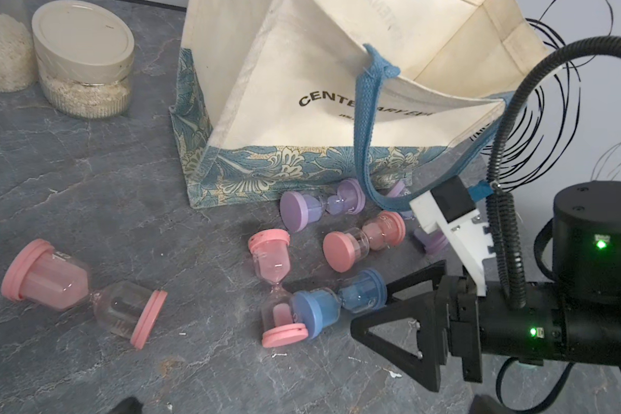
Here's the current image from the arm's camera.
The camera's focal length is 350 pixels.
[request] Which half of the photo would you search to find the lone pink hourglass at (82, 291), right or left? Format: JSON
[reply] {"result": "left"}
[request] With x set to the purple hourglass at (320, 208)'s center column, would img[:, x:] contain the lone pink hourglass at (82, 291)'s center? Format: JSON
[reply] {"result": "no"}
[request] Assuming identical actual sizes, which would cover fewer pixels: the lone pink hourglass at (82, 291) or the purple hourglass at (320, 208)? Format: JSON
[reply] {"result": "the purple hourglass"}
